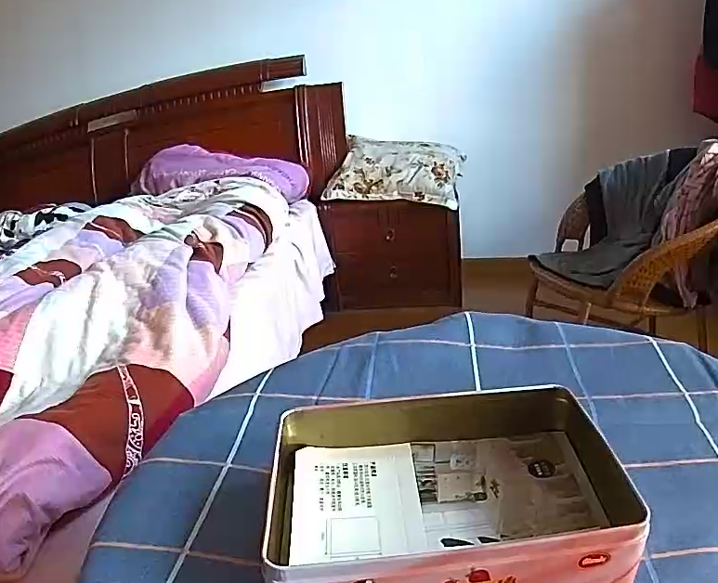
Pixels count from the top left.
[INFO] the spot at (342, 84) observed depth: 2.262 meters
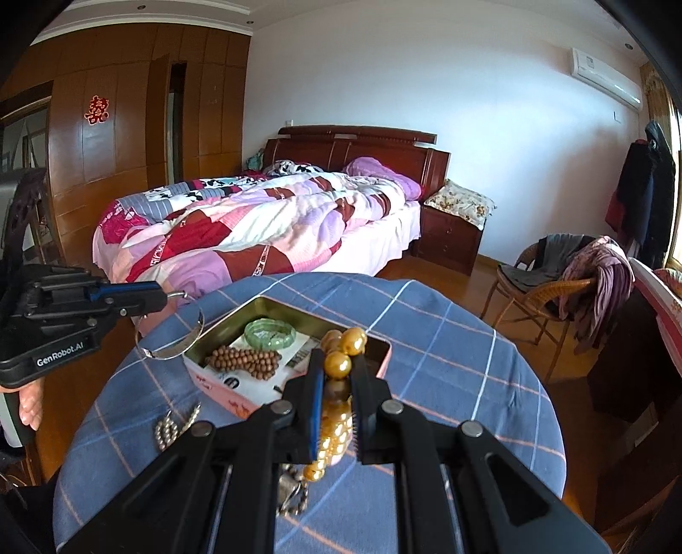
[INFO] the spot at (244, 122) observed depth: 2.909 meters
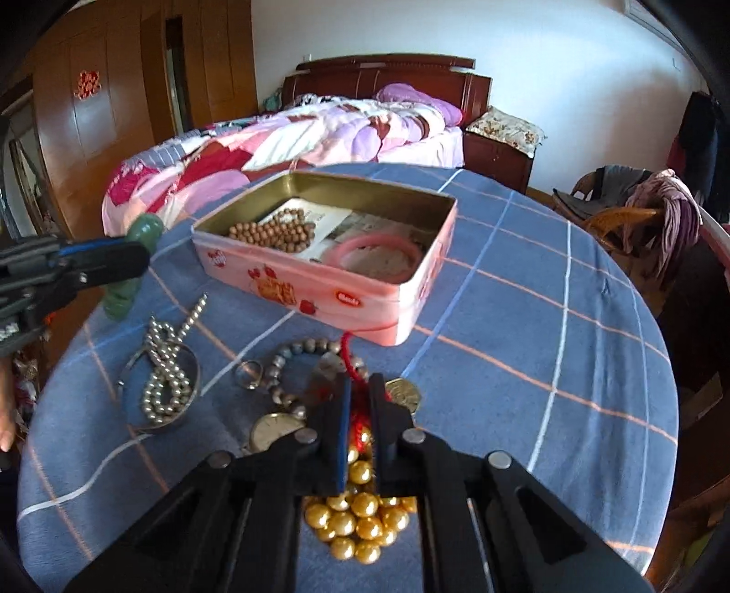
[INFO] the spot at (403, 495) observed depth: 0.063 meters
